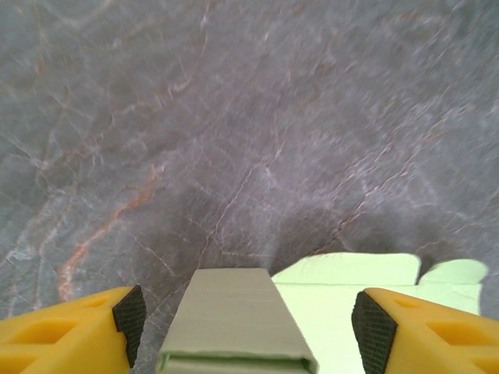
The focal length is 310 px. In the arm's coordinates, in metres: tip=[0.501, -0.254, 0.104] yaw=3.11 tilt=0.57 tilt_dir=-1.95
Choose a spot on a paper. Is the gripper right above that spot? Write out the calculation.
Paper: pixel (320, 287)
Spot straight below the gripper: (220, 259)
Error right in the image ≈ 0.061 m
Error up in the image ≈ -0.018 m
Image right, in the arm's axes = (cos(yaw), sin(yaw)) = (cos(3.11), sin(3.11)) = (-1.000, 0.032)
Image up, in the arm's axes = (-sin(yaw), cos(yaw)) = (-0.032, -1.000)
Move = error right × image right + error up × image up = 0.061 × (-1.000, 0.032) + (-0.018) × (-0.032, -1.000) = (-0.060, 0.020) m
New position = tip + move = (0.501, -0.254) + (-0.060, 0.020) = (0.441, -0.234) m
Distance to move = √((-0.060)² + 0.020²) = 0.063 m
Lined up (within 0.02 m)? 0.063 ≥ 0.02, so no
